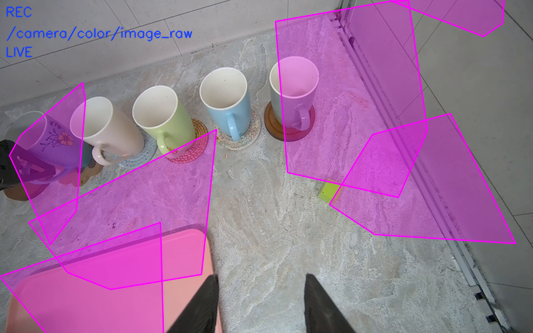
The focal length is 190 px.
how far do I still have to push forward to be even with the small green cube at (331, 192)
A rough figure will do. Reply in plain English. The small green cube at (331, 192) is 9 in ahead.
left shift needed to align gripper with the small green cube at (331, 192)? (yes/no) No
